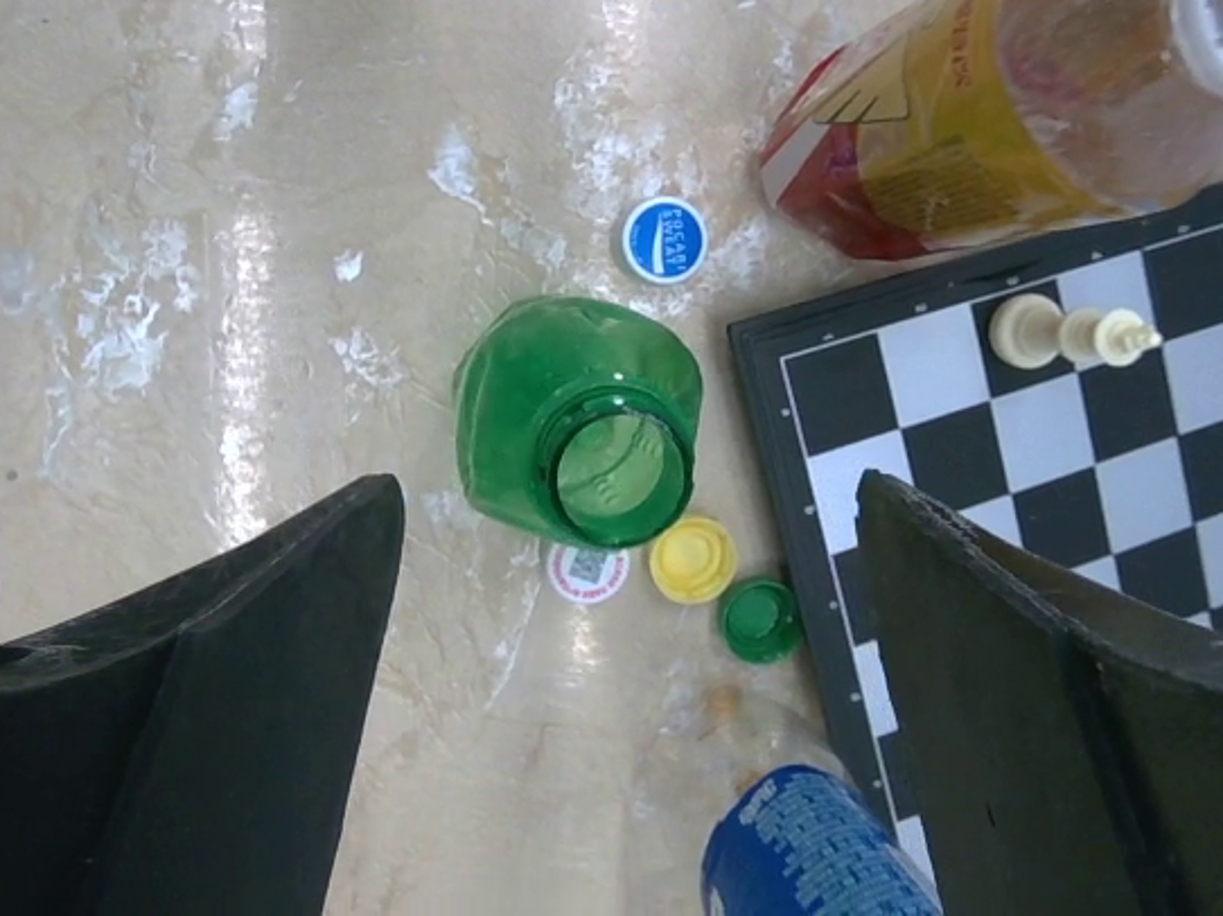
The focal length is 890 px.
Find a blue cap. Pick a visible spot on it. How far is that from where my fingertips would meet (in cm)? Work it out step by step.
Where the fingertips would meet: pixel (627, 495), depth ≈ 14.9 cm
Blue cap: pixel (666, 238), depth ≈ 29.3 cm
Ahead = object depth − fingertip depth = 29.3 − 14.9 = 14.4 cm
Right of the fingertips ≈ 1.2 cm
Down from the fingertips ≈ -6.7 cm
Straight-line distance = √(ahead² + right² + down²) = √(14.4² + 1.2² + (-6.7)²) = 15.9 cm
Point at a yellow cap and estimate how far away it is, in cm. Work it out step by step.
Position in the image: (691, 560)
Opposite edges: (692, 517), (692, 603)
Span in pixels = 603 − 517 = 86 px
Physical span ≈ 3.0 cm
Distance = focal length × physical span / span in pixels = 890 × 3.0 / 86 = 31.0 cm
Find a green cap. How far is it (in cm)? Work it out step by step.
Position in the image: (761, 623)
Opposite edges: (761, 578), (761, 662)
Span in pixels = 662 − 578 = 84 px
Physical span ≈ 3.0 cm
Distance = focal length × physical span / span in pixels = 890 × 3.0 / 84 = 31.8 cm
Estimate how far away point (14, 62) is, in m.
0.266
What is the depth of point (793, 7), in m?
0.308
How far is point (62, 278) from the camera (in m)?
0.274
